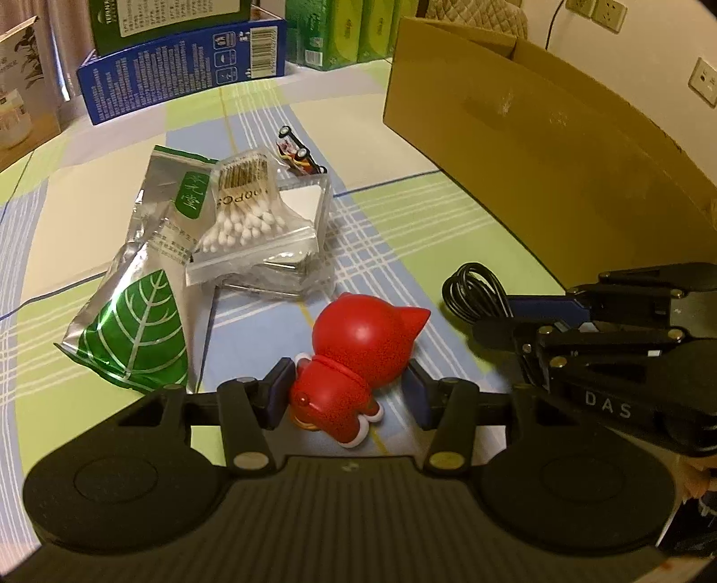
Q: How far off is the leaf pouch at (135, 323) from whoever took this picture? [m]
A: ~0.146 metres
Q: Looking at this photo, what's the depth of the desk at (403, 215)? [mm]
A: ~260 millimetres
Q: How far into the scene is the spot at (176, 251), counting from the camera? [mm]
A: ~166 millimetres
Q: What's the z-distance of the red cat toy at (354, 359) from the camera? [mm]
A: ~132 millimetres
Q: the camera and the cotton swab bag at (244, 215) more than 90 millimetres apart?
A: yes
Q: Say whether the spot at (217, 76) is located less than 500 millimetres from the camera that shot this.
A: yes
